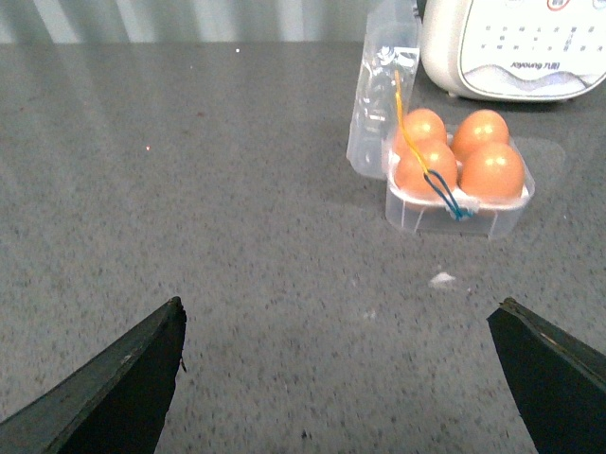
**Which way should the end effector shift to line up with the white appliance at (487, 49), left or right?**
right

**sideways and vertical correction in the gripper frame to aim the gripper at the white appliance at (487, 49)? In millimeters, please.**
178 millimeters to the right and 40 millimeters up

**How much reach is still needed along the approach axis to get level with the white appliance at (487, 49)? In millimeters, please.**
roughly 342 millimeters

